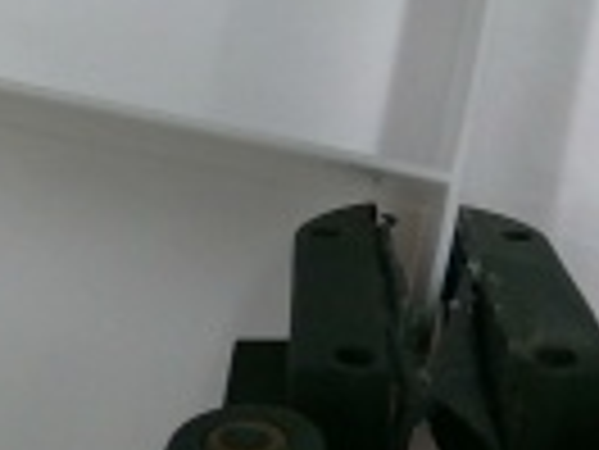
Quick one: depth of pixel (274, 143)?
0.098 metres.
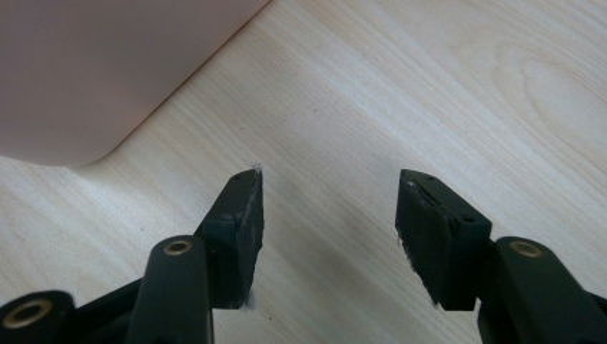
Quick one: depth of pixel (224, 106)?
0.133 metres.
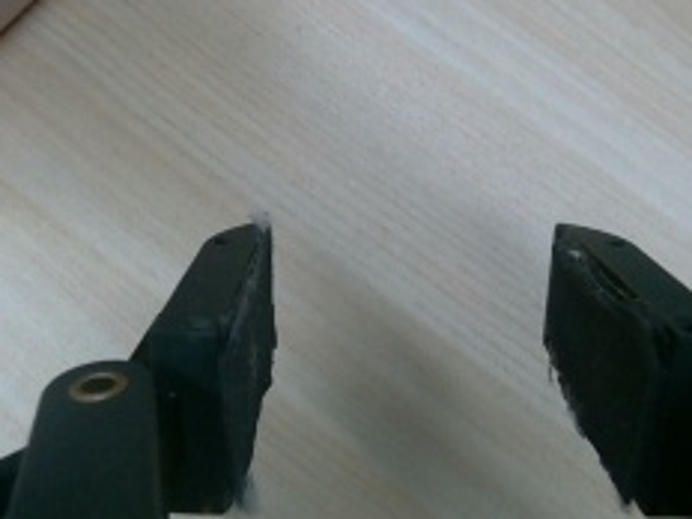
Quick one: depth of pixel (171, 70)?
0.144 metres.
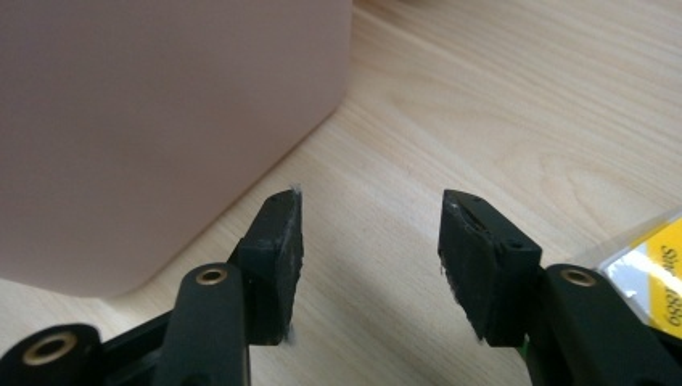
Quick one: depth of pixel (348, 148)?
0.164 metres.
